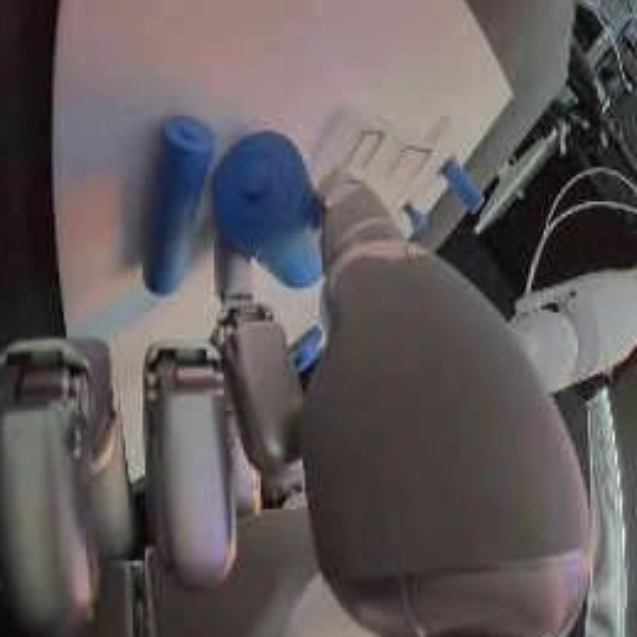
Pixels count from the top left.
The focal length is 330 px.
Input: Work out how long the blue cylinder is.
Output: Approx. 0.047 meters
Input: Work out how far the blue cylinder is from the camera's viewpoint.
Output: Approx. 0.083 meters
